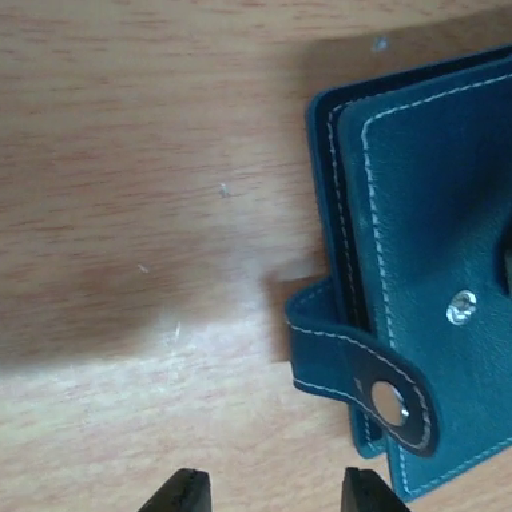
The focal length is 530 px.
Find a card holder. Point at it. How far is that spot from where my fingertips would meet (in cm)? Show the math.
Where the fingertips would meet: pixel (276, 497), depth: about 9.5 cm
Card holder: pixel (444, 161), depth: about 10.4 cm
Ahead = object depth - fingertip depth = 10.4 - 9.5 = 0.9 cm
Right of the fingertips: about 3.4 cm
Down from the fingertips: about -6.4 cm
Total distance = sqrt(ahead^2 + right^2 + down^2) = sqrt(0.9^2 + 3.4^2 + (-6.4)^2) = 7.3 cm
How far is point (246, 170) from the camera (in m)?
0.109
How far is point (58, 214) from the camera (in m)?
0.100
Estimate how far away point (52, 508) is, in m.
0.128
